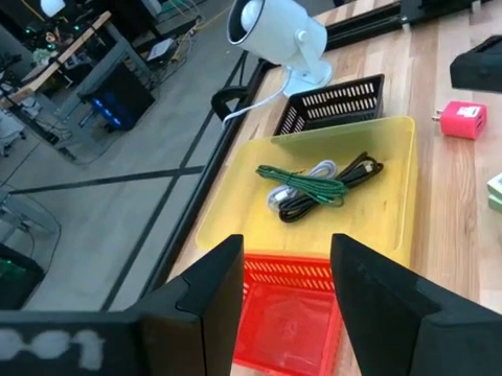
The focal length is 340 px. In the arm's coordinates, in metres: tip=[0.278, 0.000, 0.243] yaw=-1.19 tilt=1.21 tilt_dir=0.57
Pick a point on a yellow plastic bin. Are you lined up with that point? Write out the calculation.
Yellow plastic bin: at (374, 215)
Going straight down, the gripper lands: below the picture
Error right in the picture ≈ 0.021 m
Error up in the picture ≈ 0.206 m
Picture right, in the arm's axes = (cos(yaw), sin(yaw)) = (cos(-1.19), sin(-1.19)) = (0.372, -0.928)
Picture up, in the arm's axes = (-sin(yaw), cos(yaw)) = (0.928, 0.372)
Move = error right · picture right + error up · picture up = 0.021 · (0.372, -0.928) + 0.206 · (0.928, 0.372) = (0.199, 0.057) m
Goal = tip + move = (0.278, 0.000) + (0.199, 0.057) = (0.477, 0.057) m
Length of the move = √(0.199² + 0.057²) = 0.207 m
Lined up (within 0.02 m)? 0.207 ≥ 0.02, so no
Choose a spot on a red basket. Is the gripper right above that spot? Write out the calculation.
Red basket: at (291, 314)
Going straight down, the gripper lands: below the picture
Error right in the picture ≈ -0.095 m
Error up in the picture ≈ 0.109 m
Picture right, in the arm's axes = (cos(yaw), sin(yaw)) = (cos(-1.19), sin(-1.19)) = (0.372, -0.928)
Picture up, in the arm's axes = (-sin(yaw), cos(yaw)) = (0.928, 0.372)
Move = error right · picture right + error up · picture up = -0.095 · (0.372, -0.928) + 0.109 · (0.928, 0.372) = (0.066, 0.129) m
Goal = tip + move = (0.278, 0.000) + (0.066, 0.129) = (0.344, 0.129) m
Length of the move = √(0.066² + 0.129²) = 0.145 m
Lined up (within 0.02 m)? 0.145 ≥ 0.02, so no
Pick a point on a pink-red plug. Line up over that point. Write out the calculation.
Pink-red plug: at (462, 118)
Going straight down, the gripper lands: below the picture
Error right in the picture ≈ 0.149 m
Error up in the picture ≈ 0.273 m
Picture right, in the arm's axes = (cos(yaw), sin(yaw)) = (cos(-1.19), sin(-1.19)) = (0.372, -0.928)
Picture up, in the arm's axes = (-sin(yaw), cos(yaw)) = (0.928, 0.372)
Move = error right · picture right + error up · picture up = 0.149 · (0.372, -0.928) + 0.273 · (0.928, 0.372) = (0.309, -0.037) m
Goal = tip + move = (0.278, 0.000) + (0.309, -0.037) = (0.587, -0.037) m
Length of the move = √(0.309² + (-0.037)²) = 0.311 m
Lined up to begin with (within 0.02 m)? 0.311 ≥ 0.02, so no
